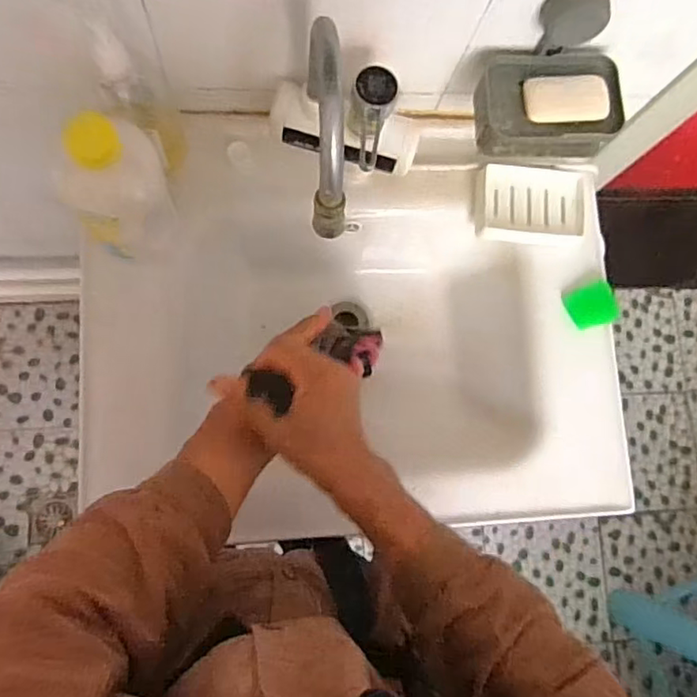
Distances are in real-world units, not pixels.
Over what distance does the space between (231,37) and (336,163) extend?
0.725ft

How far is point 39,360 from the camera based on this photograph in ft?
4.58

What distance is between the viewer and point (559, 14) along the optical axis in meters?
0.53

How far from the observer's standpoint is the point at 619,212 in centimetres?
166.2

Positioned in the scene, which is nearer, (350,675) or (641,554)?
(350,675)

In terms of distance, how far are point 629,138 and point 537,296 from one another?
0.25 m

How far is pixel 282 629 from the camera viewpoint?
355 mm

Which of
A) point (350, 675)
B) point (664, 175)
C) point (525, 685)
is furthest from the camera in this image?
point (664, 175)

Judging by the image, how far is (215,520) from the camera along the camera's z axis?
0.43 m

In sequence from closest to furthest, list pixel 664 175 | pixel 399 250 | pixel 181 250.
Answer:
pixel 181 250
pixel 399 250
pixel 664 175

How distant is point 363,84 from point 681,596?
1.50m

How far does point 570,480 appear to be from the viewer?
2.160ft

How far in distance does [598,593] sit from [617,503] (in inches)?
37.37

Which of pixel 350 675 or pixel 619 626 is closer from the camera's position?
pixel 350 675

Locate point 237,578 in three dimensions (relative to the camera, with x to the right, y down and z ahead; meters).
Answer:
(-0.087, 0.180, 0.461)

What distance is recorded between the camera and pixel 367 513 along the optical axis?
42.8cm

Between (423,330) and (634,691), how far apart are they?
1.21 metres

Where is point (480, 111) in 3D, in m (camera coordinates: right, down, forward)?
(0.134, -0.241, 0.600)

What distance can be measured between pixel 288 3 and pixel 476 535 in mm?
1247

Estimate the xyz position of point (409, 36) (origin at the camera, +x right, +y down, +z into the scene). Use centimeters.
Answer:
(6.5, -33.1, 62.7)

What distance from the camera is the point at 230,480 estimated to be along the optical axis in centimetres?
45.0

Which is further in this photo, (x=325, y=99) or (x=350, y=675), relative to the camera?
(x=325, y=99)

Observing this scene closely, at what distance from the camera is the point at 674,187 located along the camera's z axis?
5.331ft
